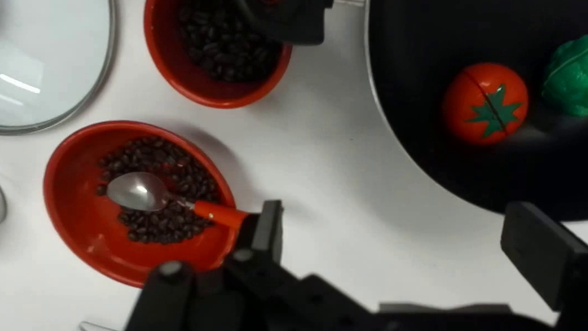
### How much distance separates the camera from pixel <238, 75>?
roughly 29.8 centimeters

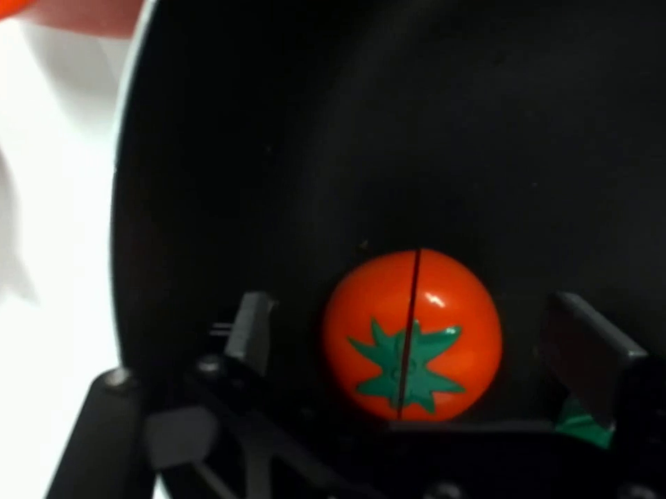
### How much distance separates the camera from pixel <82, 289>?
roughly 23.2 centimeters

